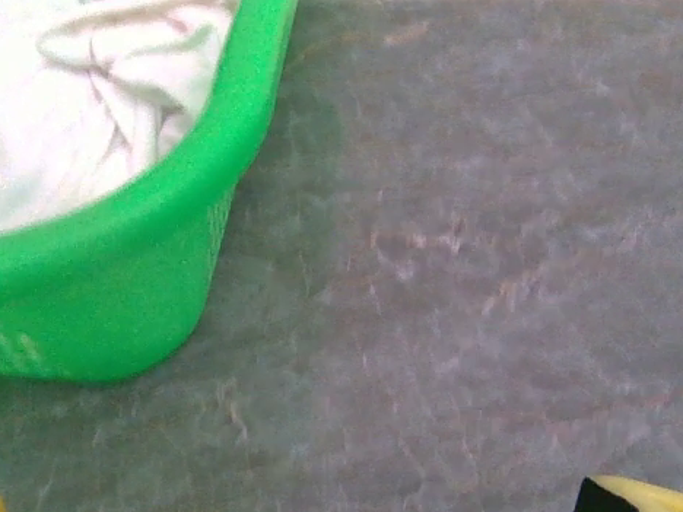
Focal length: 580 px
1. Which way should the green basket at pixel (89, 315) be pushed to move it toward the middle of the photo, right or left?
Right.
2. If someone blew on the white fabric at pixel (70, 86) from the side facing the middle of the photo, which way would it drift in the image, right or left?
Left.
